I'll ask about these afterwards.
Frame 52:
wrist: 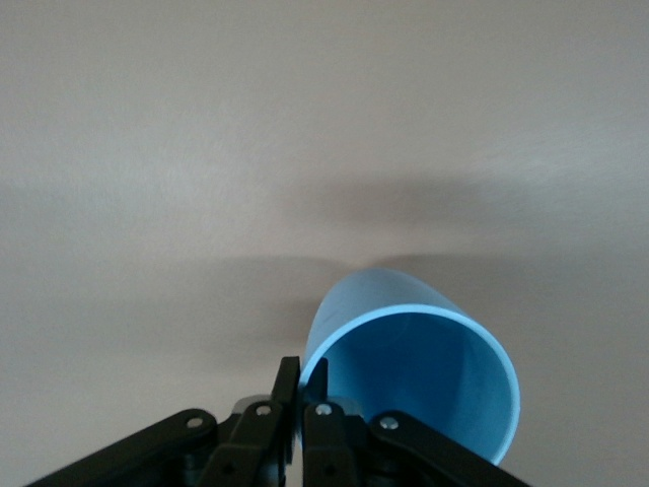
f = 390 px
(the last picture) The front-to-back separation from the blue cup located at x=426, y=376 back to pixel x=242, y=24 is 1.4 inches.
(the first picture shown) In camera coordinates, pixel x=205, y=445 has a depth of 4.3 inches.
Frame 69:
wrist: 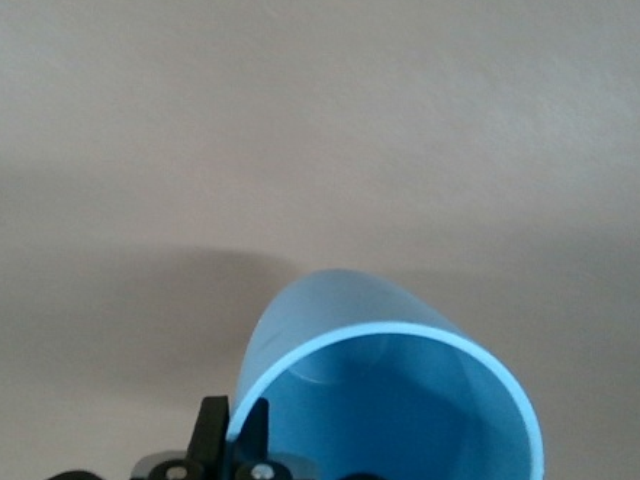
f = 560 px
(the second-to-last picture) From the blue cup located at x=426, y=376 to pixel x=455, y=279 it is 3.2 inches.
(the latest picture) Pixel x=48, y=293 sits 10.5 inches from the camera.
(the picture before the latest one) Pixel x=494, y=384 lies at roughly 5.5 inches from the camera.
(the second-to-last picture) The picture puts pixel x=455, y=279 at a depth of 9.8 inches.
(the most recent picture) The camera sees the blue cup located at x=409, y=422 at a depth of 7.6 inches.
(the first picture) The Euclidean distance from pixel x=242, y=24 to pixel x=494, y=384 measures 8.9 inches.
